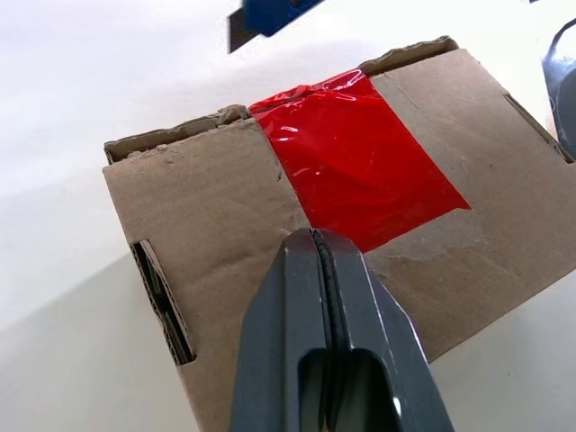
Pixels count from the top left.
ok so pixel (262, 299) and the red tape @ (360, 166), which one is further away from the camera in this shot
My answer is the red tape @ (360, 166).
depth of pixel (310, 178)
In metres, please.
The depth is 0.117 metres.
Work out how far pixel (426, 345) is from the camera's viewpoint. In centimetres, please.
It's about 9.2 centimetres away.
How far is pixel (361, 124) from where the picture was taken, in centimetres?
13.0 centimetres.
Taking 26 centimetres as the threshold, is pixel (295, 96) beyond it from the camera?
No.
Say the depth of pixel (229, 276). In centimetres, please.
I'd say 10.0 centimetres.
